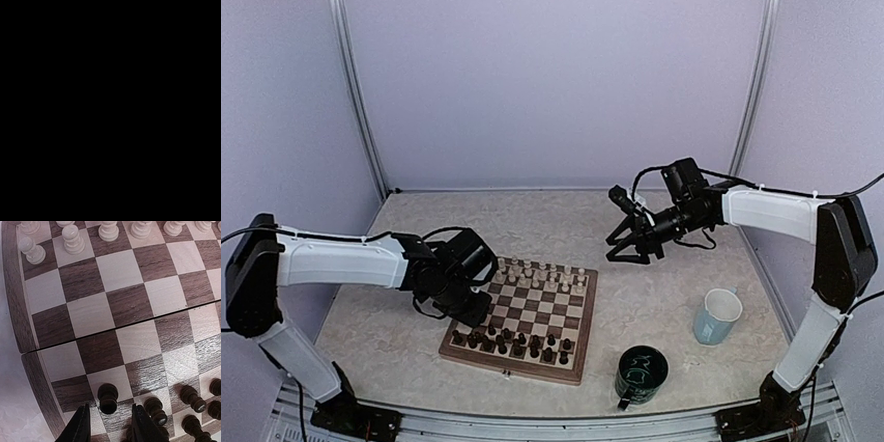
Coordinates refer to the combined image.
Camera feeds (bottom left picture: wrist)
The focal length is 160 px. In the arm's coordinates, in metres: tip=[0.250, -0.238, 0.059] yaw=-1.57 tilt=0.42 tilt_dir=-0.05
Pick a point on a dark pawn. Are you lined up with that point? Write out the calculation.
Dark pawn: at (107, 398)
Spot straight below the gripper: (110, 409)
Gap right in the image ≈ -0.002 m
Gap up in the image ≈ 0.008 m
Image right, in the arm's axes = (cos(yaw), sin(yaw)) = (cos(-1.57), sin(-1.57)) = (0.001, -1.000)
Image up, in the arm's axes = (-sin(yaw), cos(yaw)) = (1.000, 0.001)
Move = gap right · image right + gap up · image up = -0.002 · (0.001, -1.000) + 0.008 · (1.000, 0.001) = (0.008, 0.002) m
New position = tip + move = (0.250, -0.238) + (0.008, 0.002) = (0.258, -0.236) m
Distance to move = √(0.008² + 0.002²) = 0.008 m
Lined up (within 0.02 m)? 0.008 < 0.02, so yes
